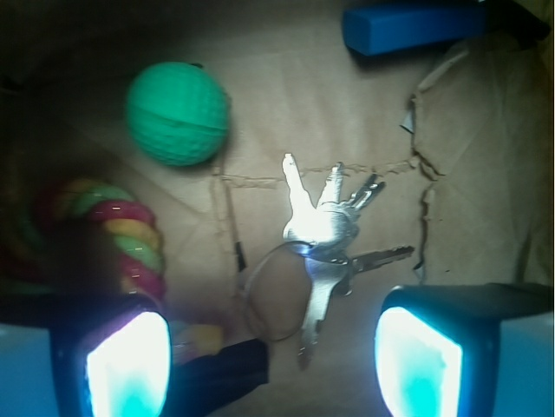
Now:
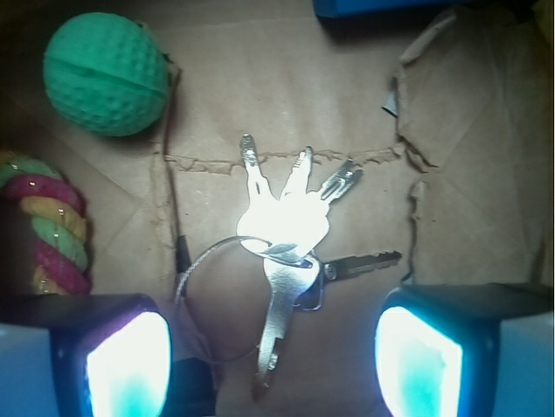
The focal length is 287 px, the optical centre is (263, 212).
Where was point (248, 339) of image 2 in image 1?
[293, 321]
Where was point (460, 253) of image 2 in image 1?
[461, 245]
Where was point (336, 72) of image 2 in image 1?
[362, 96]
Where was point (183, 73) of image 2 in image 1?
[232, 101]
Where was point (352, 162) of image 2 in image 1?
[376, 175]
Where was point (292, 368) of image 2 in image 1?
[329, 341]
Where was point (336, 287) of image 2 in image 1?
[363, 277]
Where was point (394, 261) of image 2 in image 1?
[408, 254]
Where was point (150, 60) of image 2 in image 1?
[221, 105]
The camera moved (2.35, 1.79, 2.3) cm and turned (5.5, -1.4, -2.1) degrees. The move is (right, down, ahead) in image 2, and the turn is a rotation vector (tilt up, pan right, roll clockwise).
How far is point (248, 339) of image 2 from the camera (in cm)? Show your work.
Match in image 1: (293, 321)
Lens distortion: small
With the camera's turn undone = (293, 321) rotated by (-5.5, 1.4, 2.1) degrees = (297, 355)
Disparity in x = 297 - 248 = 49 px
Pixels from centre = 297 - 263 = 34 px
Depth = (focal length * move right - pixels from centre * move ahead) / disparity = (287 * 2.35 - 34 * 2.3) / 49 = (674.45 - 78.2) / 49 = 596.25 / 49 = 12.2 cm
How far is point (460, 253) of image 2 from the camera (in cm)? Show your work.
Match in image 1: (461, 245)
Lens distortion: too large to triangulate
Depth: about 12.2 cm
